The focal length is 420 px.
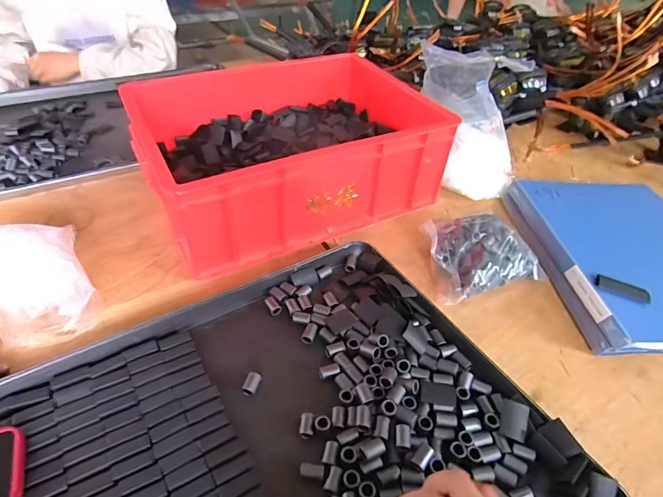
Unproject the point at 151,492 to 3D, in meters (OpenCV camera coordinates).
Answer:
(-0.145, 0.197, 0.337)

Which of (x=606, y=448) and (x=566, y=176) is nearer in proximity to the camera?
(x=606, y=448)

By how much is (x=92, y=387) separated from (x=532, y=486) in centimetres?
41.1

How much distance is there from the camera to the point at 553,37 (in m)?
1.149

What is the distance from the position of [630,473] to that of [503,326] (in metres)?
0.175

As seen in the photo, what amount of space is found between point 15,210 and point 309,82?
50.5 cm

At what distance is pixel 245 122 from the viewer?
2.280ft

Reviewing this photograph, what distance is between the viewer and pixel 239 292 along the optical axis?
49.8 centimetres

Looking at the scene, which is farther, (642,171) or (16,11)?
(16,11)

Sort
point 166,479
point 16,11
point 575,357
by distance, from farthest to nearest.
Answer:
point 16,11, point 575,357, point 166,479

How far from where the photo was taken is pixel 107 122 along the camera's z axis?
81.0 centimetres

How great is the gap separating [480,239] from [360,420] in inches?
11.02

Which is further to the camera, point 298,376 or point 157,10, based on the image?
point 157,10

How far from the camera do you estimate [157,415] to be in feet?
1.254

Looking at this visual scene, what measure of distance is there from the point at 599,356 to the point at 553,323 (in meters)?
0.057

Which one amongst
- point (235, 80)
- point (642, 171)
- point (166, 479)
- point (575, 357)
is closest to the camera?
point (166, 479)

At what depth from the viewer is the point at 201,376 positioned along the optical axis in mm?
414

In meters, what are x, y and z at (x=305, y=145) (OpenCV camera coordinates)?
(-0.039, -0.156, 0.636)

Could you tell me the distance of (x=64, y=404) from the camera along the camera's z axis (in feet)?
1.270

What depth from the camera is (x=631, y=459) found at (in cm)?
39.2

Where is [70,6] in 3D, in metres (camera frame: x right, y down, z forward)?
(-0.636, -0.589, 1.018)

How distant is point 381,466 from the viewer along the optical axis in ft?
1.190

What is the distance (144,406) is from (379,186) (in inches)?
15.15
